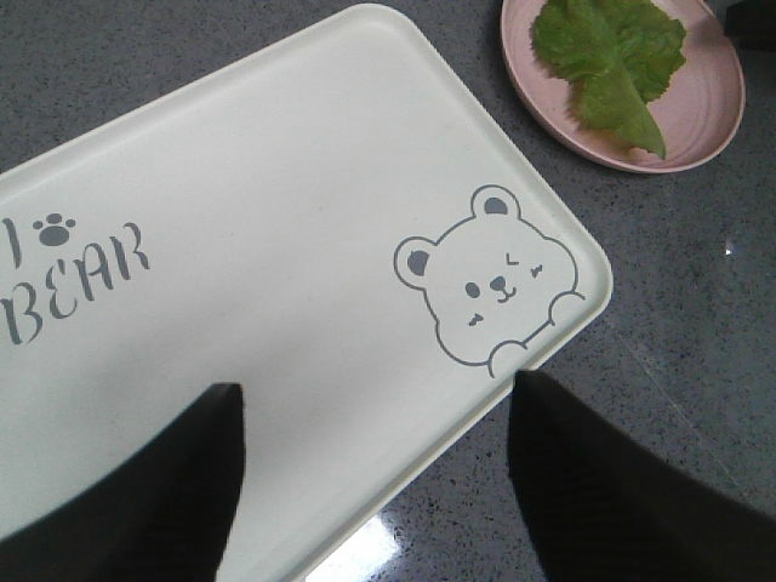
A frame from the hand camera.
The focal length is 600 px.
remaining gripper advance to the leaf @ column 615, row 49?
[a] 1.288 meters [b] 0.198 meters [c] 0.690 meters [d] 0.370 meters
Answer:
[d] 0.370 meters
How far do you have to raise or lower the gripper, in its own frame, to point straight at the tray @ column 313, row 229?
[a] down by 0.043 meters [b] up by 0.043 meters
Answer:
[a] down by 0.043 meters
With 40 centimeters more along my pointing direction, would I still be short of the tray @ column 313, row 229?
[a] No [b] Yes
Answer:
[a] No
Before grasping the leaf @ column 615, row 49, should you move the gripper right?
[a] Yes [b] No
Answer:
[a] Yes
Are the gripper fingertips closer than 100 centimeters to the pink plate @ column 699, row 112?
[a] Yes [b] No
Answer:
[a] Yes
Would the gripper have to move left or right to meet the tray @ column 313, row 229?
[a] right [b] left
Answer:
[b] left
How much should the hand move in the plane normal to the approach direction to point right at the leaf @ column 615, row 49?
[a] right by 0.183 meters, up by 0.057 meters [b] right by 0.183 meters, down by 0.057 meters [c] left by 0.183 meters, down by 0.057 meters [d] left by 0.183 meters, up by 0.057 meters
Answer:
[a] right by 0.183 meters, up by 0.057 meters
